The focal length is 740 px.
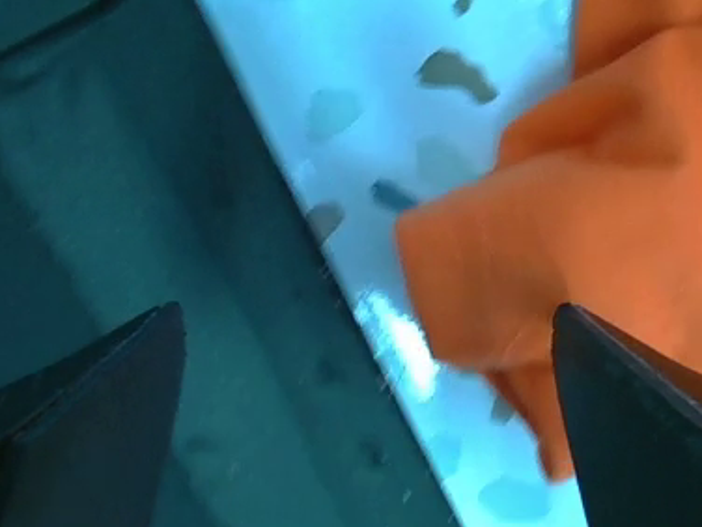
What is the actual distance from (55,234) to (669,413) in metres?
0.153

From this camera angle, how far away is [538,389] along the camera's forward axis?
171mm

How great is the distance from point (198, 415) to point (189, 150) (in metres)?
0.073

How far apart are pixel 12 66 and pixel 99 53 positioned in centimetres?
2.2

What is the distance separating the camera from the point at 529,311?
0.161m

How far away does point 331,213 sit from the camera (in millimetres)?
187

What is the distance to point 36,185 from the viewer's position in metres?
0.185

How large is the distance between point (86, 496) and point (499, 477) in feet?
0.454

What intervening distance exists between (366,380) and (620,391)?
0.332 ft

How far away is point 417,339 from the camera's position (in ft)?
0.650

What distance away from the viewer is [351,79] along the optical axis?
17.5 centimetres

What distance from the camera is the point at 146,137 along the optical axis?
0.181 meters

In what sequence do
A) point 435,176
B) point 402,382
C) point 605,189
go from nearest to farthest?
point 605,189, point 435,176, point 402,382

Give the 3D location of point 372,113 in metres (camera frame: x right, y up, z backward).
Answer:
(0.005, 0.037, -0.178)

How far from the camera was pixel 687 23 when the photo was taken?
0.157 meters

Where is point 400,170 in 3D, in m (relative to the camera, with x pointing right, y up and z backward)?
(0.012, 0.023, -0.182)

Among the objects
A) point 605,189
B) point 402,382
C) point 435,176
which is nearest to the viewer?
point 605,189

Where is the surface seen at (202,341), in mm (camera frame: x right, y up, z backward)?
(-39, -20, -198)

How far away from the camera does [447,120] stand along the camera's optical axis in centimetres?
17.7

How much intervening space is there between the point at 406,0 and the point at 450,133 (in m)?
0.033

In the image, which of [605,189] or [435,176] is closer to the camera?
[605,189]

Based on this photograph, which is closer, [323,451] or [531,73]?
[531,73]
